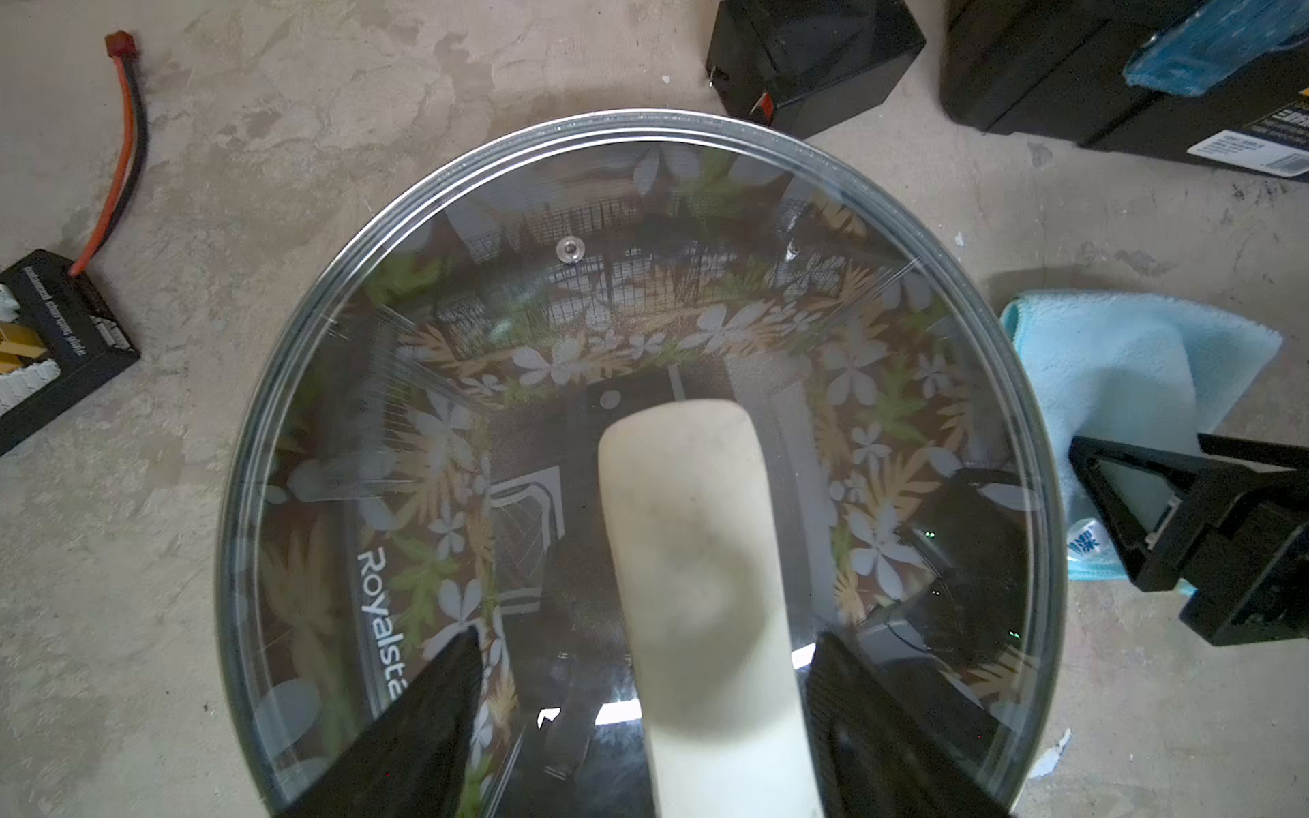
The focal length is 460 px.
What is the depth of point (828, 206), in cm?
19.9
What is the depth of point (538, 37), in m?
0.297
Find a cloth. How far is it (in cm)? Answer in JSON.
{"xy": [1133, 382], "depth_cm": 27.7}
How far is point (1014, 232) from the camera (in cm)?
29.9
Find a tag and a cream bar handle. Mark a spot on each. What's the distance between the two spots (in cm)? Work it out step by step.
Tag: pixel (1082, 547), depth: about 26.4 cm
Cream bar handle: pixel (701, 538), depth: about 10.8 cm
Gap across the image: about 24.2 cm
Depth gap = 26.4 - 10.8 = 15.6 cm
Total distance = sqrt(gap across the image^2 + depth gap^2) = sqrt(24.2^2 + 15.6^2) = 28.8 cm
